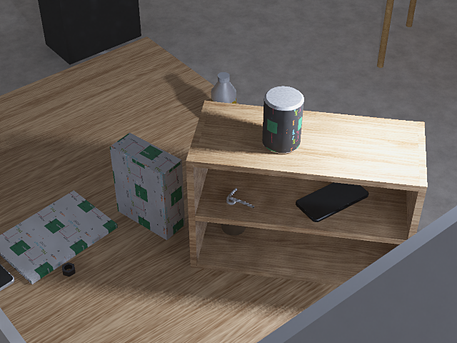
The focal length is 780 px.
Next, the distance between point [296, 121] and the phone near [330, 200]. In feet, please. roughly 0.7 ft
Range to the phone near [330, 200]? In feet, please. Roughly 5.2 ft from the viewpoint.
closest to cam between the book near [53, 236] and point [296, 121]? Point [296, 121], by the look of it.
Say the depth of the nut near [68, 266]. In feet, please. That's 5.4 ft.
Given point [318, 30] and point [174, 204], return the one farther from the camera. Looks like point [318, 30].
How far is the nut near [68, 266] from the book near [53, 236]? In feet, please. roughly 0.3 ft
Distance from point [195, 249] to point [318, 30]? In feet, please. About 7.1 ft apart.
Tell me the distance between the camera and point [195, 249]. In feet, please. Somewhere near 5.3 ft.
